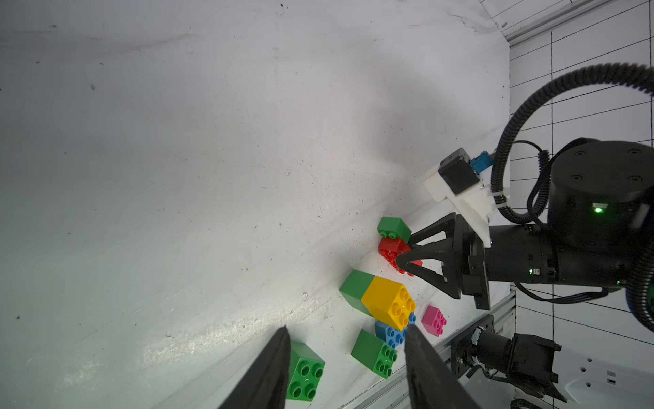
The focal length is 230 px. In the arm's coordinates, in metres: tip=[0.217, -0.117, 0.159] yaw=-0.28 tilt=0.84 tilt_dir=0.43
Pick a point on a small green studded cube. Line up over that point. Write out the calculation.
Small green studded cube: at (307, 365)
Where the gripper would land: (338, 335)
Gap right in the picture ~ 0.051 m, ignoring height (the point only appears left of the landing spot because of the viewpoint)
Gap up in the picture ~ -0.077 m
Picture right, in the arm's axes = (cos(yaw), sin(yaw)) = (cos(-0.28), sin(-0.28)) = (0.961, -0.276)
Picture up, in the arm's axes = (-sin(yaw), cos(yaw)) = (0.276, 0.961)
Move = gap right * picture right + gap up * picture up = 0.051 * (0.961, -0.276) + (-0.077) * (0.276, 0.961) = (0.028, -0.088) m
Goal = tip + move = (0.217, -0.117) + (0.028, -0.088) = (0.245, -0.205) m
Length of the move = sqrt(0.028**2 + (-0.088)**2) = 0.092 m
Already lined up (within 0.02 m)? 0.092 >= 0.02, so no
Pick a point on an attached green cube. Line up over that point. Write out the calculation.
Attached green cube: at (355, 286)
Where the gripper would land: (338, 335)
Gap right in the picture ~ 0.127 m
Gap up in the picture ~ -0.030 m, ignoring height (the point only appears above the landing spot because of the viewpoint)
Picture right, in the arm's axes = (cos(yaw), sin(yaw)) = (cos(-0.28), sin(-0.28)) = (0.961, -0.276)
Picture up, in the arm's axes = (-sin(yaw), cos(yaw)) = (0.276, 0.961)
Move = gap right * picture right + gap up * picture up = 0.127 * (0.961, -0.276) + (-0.030) * (0.276, 0.961) = (0.114, -0.064) m
Goal = tip + move = (0.217, -0.117) + (0.114, -0.064) = (0.331, -0.181) m
Length of the move = sqrt(0.114**2 + (-0.064)**2) = 0.131 m
Already lined up (within 0.02 m)? 0.131 >= 0.02, so no
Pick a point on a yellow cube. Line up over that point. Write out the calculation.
Yellow cube: at (387, 300)
Where the gripper would land: (338, 335)
Gap right in the picture ~ 0.124 m
Gap up in the picture ~ -0.032 m, ignoring height (the point only appears above the landing spot because of the viewpoint)
Picture right, in the arm's axes = (cos(yaw), sin(yaw)) = (cos(-0.28), sin(-0.28)) = (0.961, -0.276)
Picture up, in the arm's axes = (-sin(yaw), cos(yaw)) = (0.276, 0.961)
Move = gap right * picture right + gap up * picture up = 0.124 * (0.961, -0.276) + (-0.032) * (0.276, 0.961) = (0.110, -0.065) m
Goal = tip + move = (0.217, -0.117) + (0.110, -0.065) = (0.327, -0.182) m
Length of the move = sqrt(0.110**2 + (-0.065)**2) = 0.128 m
Already lined up (within 0.02 m)? 0.128 >= 0.02, so no
